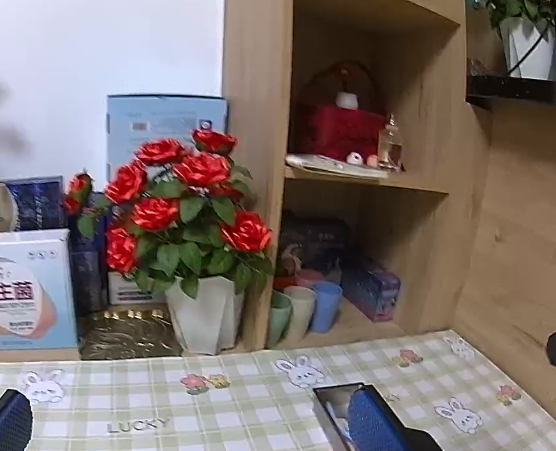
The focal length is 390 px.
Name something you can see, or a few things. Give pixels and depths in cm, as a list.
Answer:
- tray (337, 428): 50.2 cm

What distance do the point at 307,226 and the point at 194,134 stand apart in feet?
1.445

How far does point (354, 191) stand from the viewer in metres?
1.127

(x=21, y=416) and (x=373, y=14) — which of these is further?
(x=373, y=14)

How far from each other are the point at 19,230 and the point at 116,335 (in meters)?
0.308

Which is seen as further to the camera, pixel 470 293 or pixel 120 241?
pixel 470 293

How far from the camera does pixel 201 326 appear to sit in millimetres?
702

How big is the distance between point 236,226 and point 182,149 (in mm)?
153

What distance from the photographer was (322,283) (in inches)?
35.73

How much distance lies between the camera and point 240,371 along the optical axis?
26.17 inches

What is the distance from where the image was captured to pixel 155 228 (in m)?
0.539

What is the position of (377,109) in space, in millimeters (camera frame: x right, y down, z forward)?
(281, -317, 1027)

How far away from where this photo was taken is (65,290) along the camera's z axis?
0.650 m

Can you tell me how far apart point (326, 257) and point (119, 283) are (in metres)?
0.548

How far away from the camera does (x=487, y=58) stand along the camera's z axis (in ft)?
2.354

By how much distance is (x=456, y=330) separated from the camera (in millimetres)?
923

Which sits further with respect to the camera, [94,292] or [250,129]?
[94,292]

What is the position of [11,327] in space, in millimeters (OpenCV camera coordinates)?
(-514, 191, 617)
